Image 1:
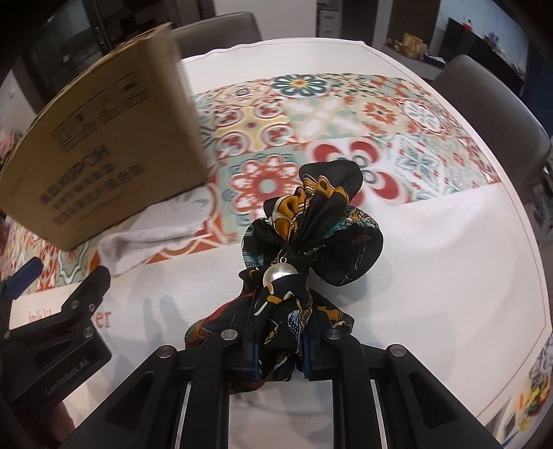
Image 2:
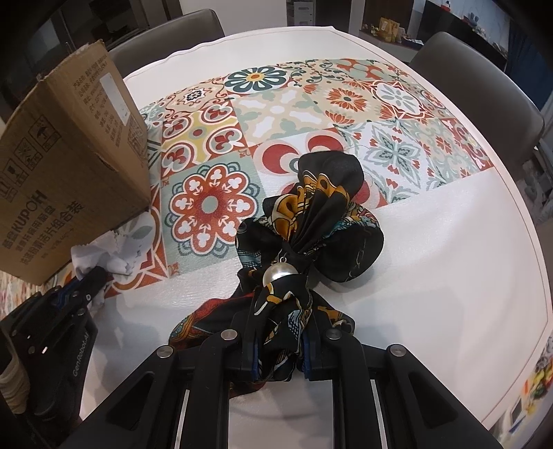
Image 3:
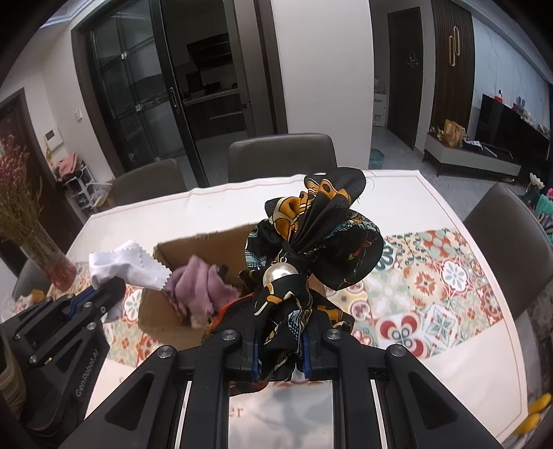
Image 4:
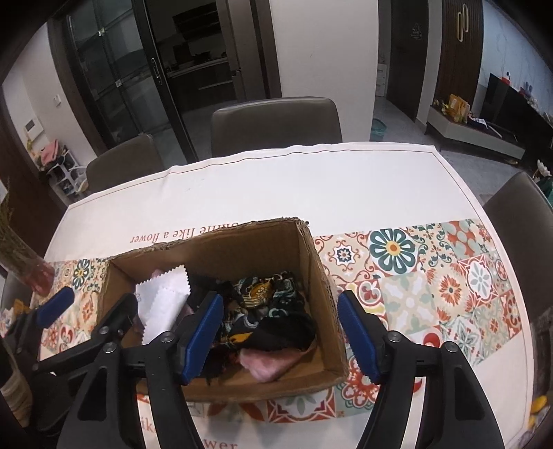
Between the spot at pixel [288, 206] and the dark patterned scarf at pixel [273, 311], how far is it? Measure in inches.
9.4 inches

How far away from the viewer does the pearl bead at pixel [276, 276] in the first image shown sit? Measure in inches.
3.7 inches

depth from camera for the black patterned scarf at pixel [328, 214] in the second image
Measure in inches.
4.0 inches

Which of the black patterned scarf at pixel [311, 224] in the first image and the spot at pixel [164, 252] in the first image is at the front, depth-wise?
The black patterned scarf at pixel [311, 224] in the first image

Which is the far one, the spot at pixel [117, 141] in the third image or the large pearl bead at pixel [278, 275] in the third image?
The spot at pixel [117, 141] in the third image

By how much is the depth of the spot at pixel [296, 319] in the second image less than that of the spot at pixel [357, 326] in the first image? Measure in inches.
2.5 inches

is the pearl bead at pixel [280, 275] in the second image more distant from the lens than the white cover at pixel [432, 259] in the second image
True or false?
False

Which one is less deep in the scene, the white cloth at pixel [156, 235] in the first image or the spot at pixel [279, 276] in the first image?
The spot at pixel [279, 276] in the first image

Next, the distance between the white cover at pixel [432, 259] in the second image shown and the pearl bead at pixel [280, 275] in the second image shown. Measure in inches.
5.3 inches

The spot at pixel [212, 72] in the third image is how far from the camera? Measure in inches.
104.3 inches

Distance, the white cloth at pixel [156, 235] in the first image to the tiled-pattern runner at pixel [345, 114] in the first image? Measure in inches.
10.5 inches

